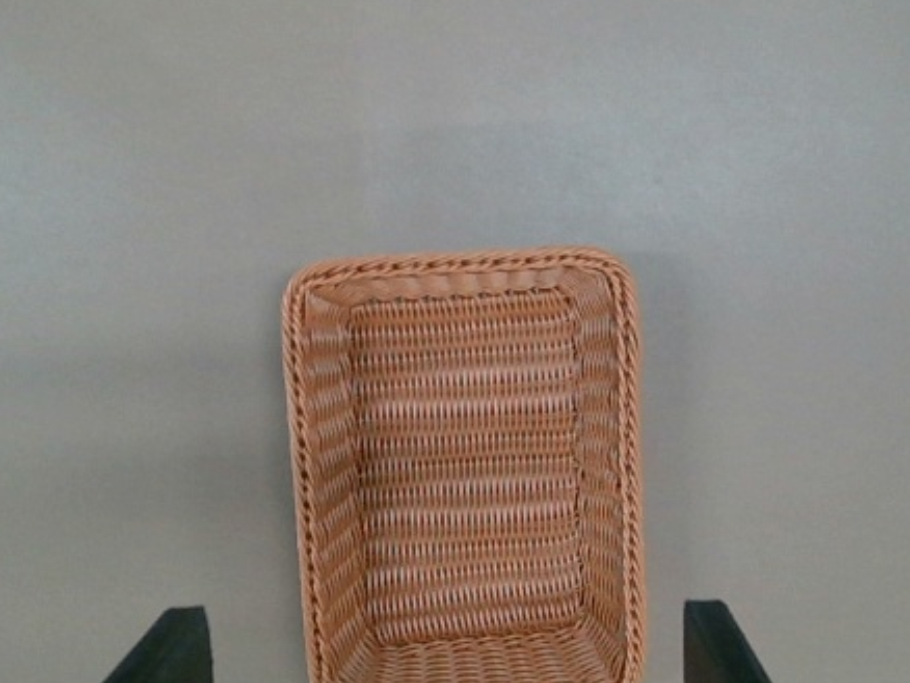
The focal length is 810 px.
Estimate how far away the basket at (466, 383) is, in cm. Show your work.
Real size ≈ 24.0 cm
Edges: (299, 496), (639, 476)
Apparent size = sqrt((639 - 299)^2 + (496 - 476)^2) = 341 px
Depth = focal length * real size / apparent size = 810 * 24.0 / 341 = 57.0 cm
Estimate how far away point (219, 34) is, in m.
0.59
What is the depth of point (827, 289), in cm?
61.7
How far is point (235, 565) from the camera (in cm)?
63.0
